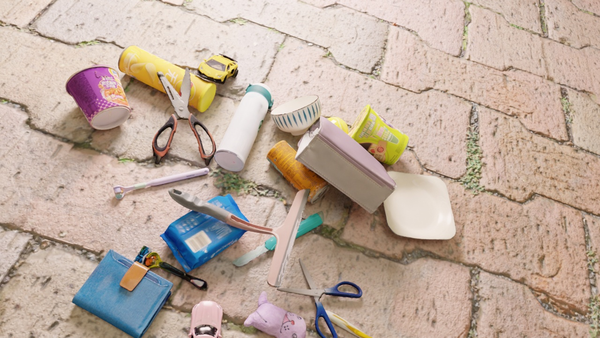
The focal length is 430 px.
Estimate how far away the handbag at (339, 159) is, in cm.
90.3
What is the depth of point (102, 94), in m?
0.84
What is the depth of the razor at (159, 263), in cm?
77.7
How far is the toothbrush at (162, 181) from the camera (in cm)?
86.8
